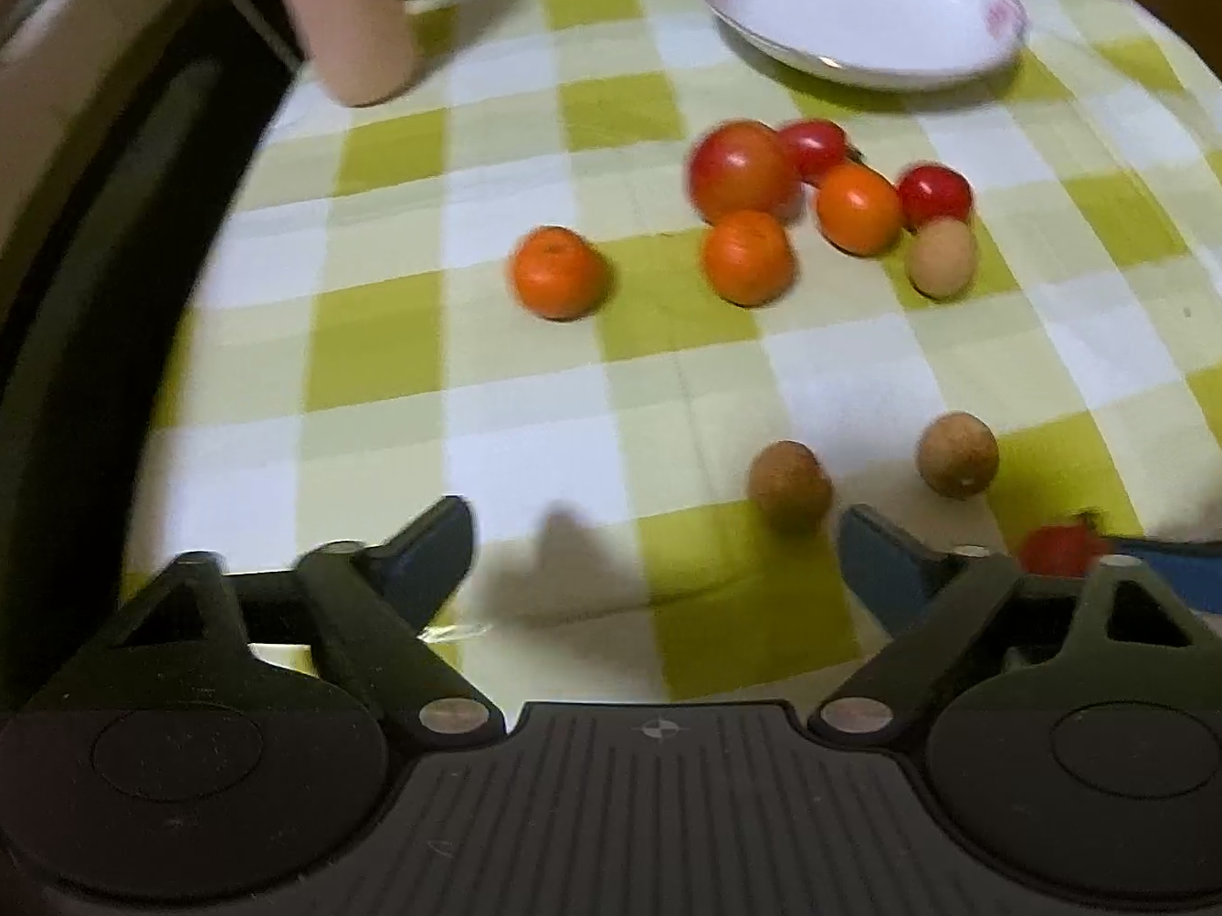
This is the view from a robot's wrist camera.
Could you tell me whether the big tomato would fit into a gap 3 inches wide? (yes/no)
yes
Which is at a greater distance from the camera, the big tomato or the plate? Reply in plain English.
Of the big tomato and the plate, the one sitting further away is the plate.
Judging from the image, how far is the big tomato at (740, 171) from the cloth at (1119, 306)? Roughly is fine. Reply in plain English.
From the big tomato to the cloth it is 7 inches.
